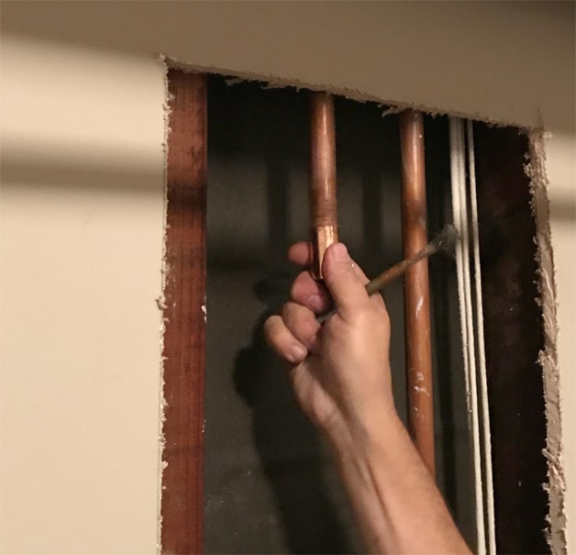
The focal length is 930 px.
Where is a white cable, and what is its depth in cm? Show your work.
Pixel: (481, 347)
Edge pixels: (470, 123), (492, 552)
Apparent size = sqrt((492 - 470)^2 + (552 - 123)^2) = 430 px
True size ≈ 40.3 cm
Distance from the camera = focal length * true size / apparent size = 930 * 40.3 / 430 = 87.2 cm
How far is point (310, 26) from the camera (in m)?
0.784
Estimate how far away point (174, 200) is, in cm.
74.8
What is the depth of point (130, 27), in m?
0.716
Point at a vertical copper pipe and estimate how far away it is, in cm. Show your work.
Pixel: (416, 289)
Edge pixels: (411, 110), (433, 473)
Apparent size = sqrt((433 - 411)^2 + (473 - 110)^2) = 364 px
True size ≈ 33.7 cm
Distance from the camera = focal length * true size / apparent size = 930 * 33.7 / 364 = 86.1 cm
